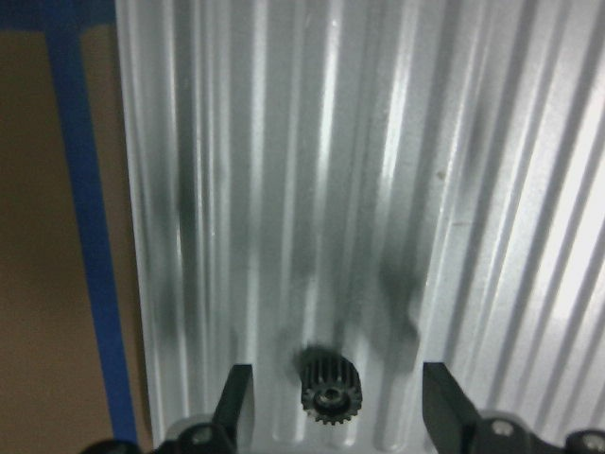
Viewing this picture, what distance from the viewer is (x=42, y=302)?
0.157 m

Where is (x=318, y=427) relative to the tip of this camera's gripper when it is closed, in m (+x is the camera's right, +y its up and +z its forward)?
(-0.006, -0.021, 0.014)

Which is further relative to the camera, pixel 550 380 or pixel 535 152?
pixel 550 380

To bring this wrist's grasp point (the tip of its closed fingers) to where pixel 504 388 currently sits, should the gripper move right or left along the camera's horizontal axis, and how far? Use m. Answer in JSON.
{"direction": "right", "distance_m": 0.063}

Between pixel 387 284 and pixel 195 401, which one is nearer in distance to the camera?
pixel 387 284

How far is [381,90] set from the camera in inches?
4.95

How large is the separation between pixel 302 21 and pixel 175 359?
0.122 metres

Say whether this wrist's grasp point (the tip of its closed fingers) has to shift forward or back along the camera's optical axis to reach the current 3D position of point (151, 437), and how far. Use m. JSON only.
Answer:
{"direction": "forward", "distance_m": 0.020}

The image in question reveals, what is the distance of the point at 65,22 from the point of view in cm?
12.2

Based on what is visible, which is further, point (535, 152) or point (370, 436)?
point (370, 436)

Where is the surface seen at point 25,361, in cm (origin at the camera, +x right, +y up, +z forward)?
(-10.7, -5.2, 16.8)

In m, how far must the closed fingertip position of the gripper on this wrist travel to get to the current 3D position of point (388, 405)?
0.025

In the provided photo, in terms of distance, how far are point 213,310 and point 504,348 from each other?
105mm

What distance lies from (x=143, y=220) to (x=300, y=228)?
0.051m

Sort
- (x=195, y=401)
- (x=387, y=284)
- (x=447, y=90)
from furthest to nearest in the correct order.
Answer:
1. (x=195, y=401)
2. (x=387, y=284)
3. (x=447, y=90)

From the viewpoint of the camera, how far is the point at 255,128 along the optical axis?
0.131 m

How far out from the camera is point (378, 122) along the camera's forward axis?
12.9cm

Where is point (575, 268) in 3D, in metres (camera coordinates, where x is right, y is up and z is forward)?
(0.089, -0.014, 0.144)

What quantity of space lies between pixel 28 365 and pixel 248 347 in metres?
0.086

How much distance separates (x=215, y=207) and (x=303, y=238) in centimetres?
3.0

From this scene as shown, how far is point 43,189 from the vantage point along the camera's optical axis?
0.463 ft

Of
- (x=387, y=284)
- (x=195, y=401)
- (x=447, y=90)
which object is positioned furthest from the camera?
(x=195, y=401)

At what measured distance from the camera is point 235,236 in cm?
14.4

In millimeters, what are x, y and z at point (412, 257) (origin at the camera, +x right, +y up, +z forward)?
(36, -10, 145)

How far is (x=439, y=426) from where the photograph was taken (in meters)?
0.134

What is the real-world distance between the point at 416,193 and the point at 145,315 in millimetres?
103

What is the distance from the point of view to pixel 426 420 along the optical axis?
0.147m
